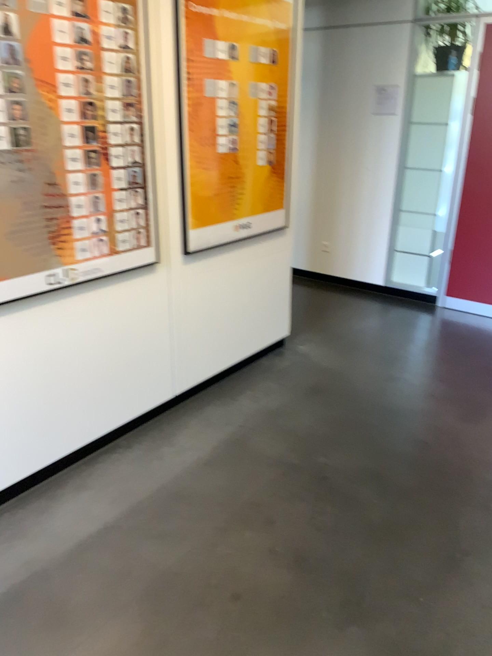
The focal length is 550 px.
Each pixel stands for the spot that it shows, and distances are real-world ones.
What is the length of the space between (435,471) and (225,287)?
4.73 feet

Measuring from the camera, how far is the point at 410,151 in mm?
4504

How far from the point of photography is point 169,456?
8.51 feet

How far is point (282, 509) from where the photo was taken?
2.25m

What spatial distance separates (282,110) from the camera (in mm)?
3094

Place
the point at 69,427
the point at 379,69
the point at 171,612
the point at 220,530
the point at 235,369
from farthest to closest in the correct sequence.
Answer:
the point at 379,69 > the point at 235,369 > the point at 69,427 > the point at 220,530 > the point at 171,612

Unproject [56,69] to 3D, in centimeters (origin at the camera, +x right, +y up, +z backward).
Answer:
(-68, 90, -196)

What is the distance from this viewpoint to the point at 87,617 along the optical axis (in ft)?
5.76

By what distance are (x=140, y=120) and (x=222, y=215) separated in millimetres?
714

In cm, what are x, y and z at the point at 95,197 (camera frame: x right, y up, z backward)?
(-61, 50, -222)

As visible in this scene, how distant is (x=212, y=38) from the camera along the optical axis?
254 cm

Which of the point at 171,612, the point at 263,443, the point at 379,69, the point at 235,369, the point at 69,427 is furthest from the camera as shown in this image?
the point at 379,69

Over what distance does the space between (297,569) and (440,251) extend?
3.32 metres

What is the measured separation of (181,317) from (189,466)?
0.77 metres

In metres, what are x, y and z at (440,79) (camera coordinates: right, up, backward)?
(1.54, 1.90, -4.29)

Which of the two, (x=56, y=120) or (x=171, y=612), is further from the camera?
(x=56, y=120)

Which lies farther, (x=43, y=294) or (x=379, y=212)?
(x=379, y=212)

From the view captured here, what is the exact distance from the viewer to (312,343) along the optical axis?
388 centimetres

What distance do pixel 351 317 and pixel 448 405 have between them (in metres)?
1.41

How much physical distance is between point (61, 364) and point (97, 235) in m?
0.56

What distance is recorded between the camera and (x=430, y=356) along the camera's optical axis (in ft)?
12.2

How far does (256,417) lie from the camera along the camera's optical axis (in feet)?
9.65

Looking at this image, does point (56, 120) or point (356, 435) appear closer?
point (56, 120)
